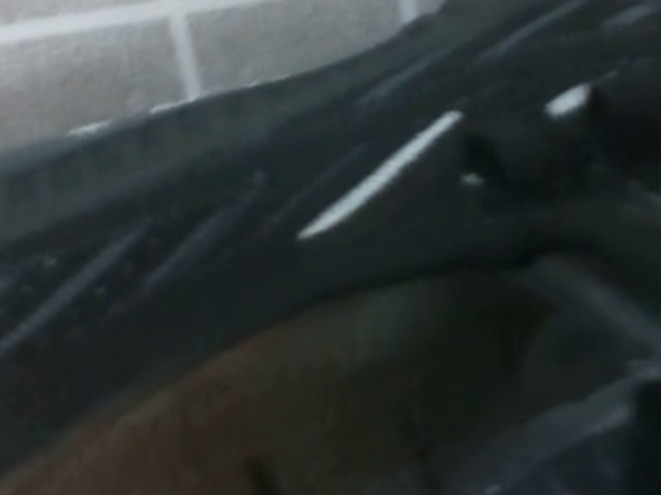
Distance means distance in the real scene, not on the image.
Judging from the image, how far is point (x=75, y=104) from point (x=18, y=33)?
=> approx. 0.5 inches
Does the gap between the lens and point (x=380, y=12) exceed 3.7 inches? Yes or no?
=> yes
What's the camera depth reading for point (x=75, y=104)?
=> approx. 6.8 inches
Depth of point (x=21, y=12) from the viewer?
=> approx. 6.6 inches
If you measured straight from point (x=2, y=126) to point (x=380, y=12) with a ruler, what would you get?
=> approx. 2.6 inches
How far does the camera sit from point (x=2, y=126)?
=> approx. 6.8 inches
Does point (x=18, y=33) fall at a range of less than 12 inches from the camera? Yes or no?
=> yes
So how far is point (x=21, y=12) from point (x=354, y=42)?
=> approx. 2.2 inches
